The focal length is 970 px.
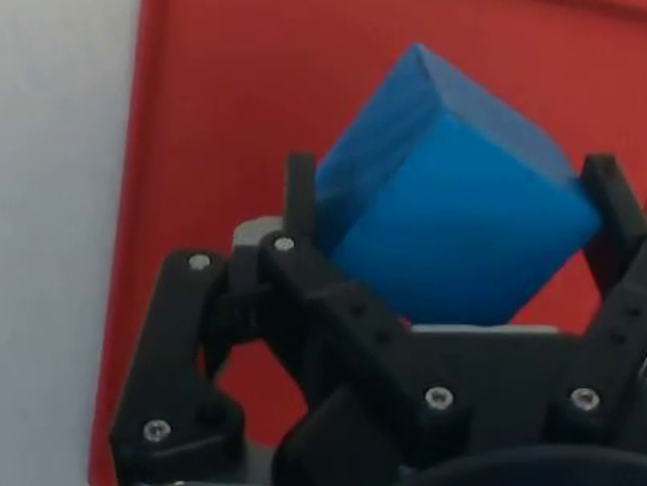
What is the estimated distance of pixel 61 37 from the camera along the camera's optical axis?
43.3cm

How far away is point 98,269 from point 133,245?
2.9 cm

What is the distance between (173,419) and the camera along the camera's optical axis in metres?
0.15

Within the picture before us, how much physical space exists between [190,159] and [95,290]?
0.308ft

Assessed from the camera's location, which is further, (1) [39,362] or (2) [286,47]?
(1) [39,362]

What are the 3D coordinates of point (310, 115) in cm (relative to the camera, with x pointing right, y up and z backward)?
(-0.6, 5.8, -44.9)

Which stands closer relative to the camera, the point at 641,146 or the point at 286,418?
the point at 641,146

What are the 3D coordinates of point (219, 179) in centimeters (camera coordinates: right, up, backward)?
(-4.9, 3.0, -46.4)

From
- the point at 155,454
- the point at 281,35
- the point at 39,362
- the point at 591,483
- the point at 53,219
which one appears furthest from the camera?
the point at 39,362

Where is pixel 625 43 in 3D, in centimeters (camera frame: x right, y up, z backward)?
(13.2, 8.6, -43.8)

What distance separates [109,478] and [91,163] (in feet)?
0.64

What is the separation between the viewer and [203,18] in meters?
0.43

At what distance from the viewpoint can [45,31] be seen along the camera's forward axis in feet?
1.42

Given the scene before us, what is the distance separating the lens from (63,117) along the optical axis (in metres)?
0.45

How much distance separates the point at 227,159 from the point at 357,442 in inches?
13.12

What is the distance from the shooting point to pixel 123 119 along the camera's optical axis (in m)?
0.45

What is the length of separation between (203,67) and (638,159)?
206mm

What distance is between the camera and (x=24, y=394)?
0.54 m

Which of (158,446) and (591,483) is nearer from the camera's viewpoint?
(591,483)

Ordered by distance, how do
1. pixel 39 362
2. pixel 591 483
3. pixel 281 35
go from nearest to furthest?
pixel 591 483 < pixel 281 35 < pixel 39 362

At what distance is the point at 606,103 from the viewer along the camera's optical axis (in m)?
0.45

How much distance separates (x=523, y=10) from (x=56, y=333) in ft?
0.93

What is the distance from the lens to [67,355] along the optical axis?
0.52m
